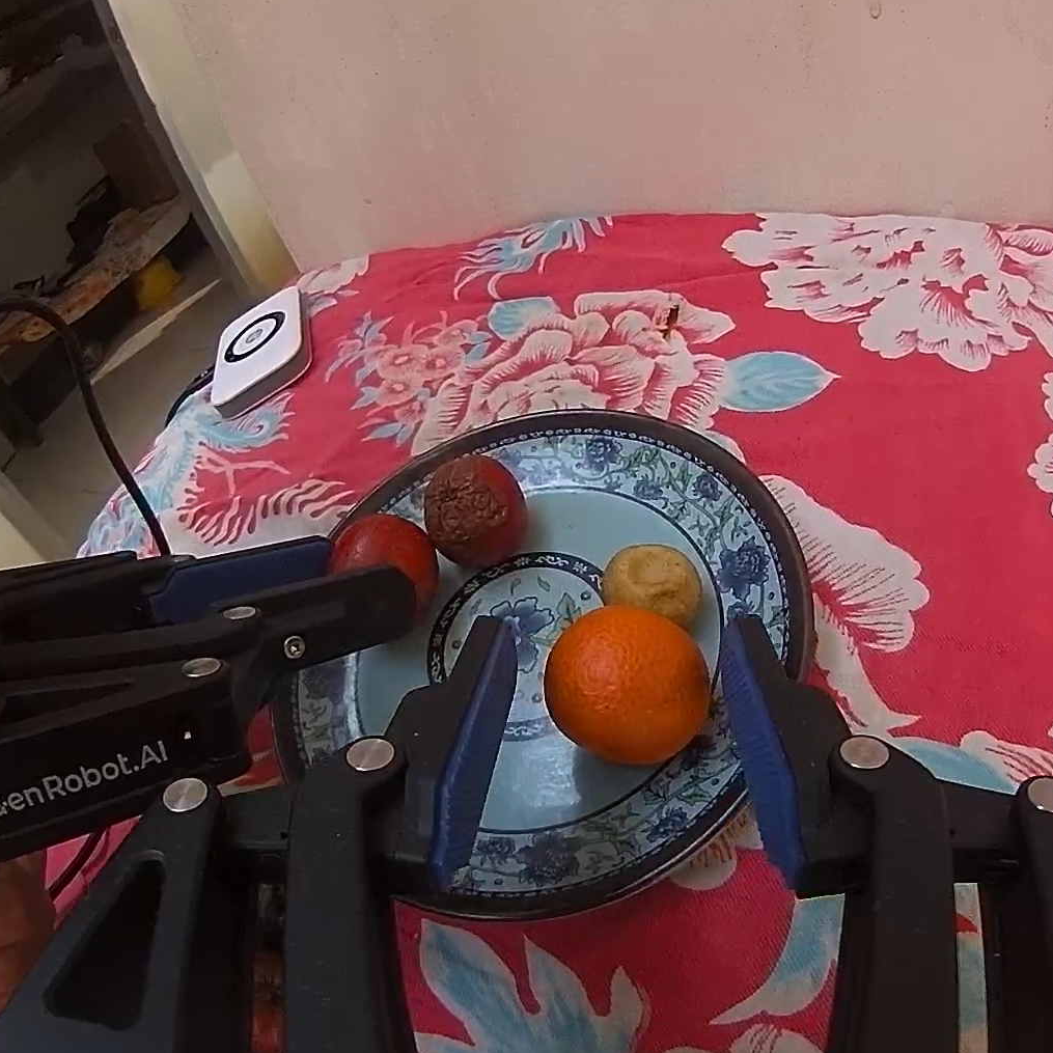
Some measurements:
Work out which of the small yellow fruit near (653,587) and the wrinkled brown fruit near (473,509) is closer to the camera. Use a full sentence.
When the small yellow fruit near (653,587) and the wrinkled brown fruit near (473,509) are compared by distance to the camera, the closer is the small yellow fruit.
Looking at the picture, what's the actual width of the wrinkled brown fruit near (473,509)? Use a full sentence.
The physical width of the wrinkled brown fruit near (473,509) comes out to 1.1 in.
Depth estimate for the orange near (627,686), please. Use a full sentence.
From the look of it, the orange near (627,686) is 4.6 in from the camera.
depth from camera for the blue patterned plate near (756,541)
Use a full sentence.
The blue patterned plate near (756,541) has a depth from the camera of 6.3 in.
